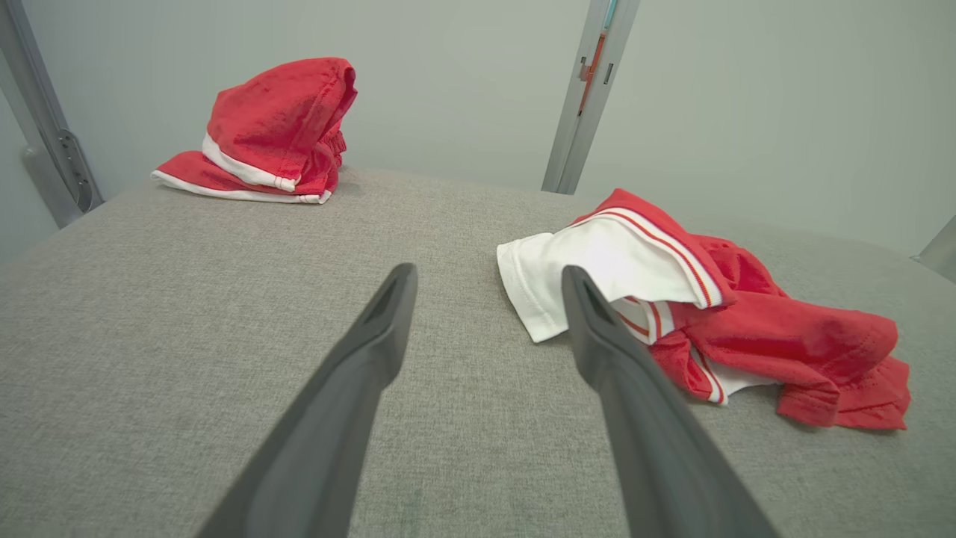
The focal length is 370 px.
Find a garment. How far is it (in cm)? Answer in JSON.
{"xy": [267, 159], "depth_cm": 32.5}
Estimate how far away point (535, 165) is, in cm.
74.8
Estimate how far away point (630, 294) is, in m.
0.21
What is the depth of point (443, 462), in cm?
17.2
